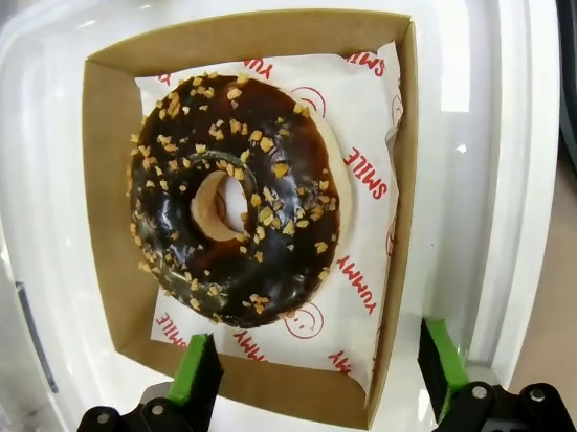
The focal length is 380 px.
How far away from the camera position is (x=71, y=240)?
21.4 cm

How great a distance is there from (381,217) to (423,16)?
7.3 cm

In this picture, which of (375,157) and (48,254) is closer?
(375,157)

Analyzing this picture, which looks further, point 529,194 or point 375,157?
point 375,157

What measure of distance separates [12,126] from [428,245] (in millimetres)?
260

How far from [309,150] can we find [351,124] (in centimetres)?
2.9

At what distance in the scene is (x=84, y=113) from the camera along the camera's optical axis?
141mm

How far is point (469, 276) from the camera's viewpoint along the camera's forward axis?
0.411 feet

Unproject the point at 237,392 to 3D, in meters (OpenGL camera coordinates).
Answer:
(-0.023, -0.077, -0.152)

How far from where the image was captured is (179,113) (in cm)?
12.3

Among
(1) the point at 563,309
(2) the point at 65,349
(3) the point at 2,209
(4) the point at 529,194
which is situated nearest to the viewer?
(4) the point at 529,194

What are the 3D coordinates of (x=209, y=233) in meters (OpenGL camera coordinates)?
(-0.030, -0.007, -0.141)

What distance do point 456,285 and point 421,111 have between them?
0.064 m

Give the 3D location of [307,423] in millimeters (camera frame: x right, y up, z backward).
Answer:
(9, -108, -177)

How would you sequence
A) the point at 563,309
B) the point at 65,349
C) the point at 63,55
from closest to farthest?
the point at 563,309 < the point at 63,55 < the point at 65,349

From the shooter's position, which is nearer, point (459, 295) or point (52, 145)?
point (459, 295)

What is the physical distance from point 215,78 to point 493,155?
0.095 m

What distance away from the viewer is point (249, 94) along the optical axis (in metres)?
0.115

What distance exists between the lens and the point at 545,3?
8.3 cm

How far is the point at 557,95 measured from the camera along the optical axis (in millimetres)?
89

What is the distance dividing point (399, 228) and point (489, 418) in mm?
65

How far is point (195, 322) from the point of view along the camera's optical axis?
17.5 cm

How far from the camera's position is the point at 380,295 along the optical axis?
0.141 metres
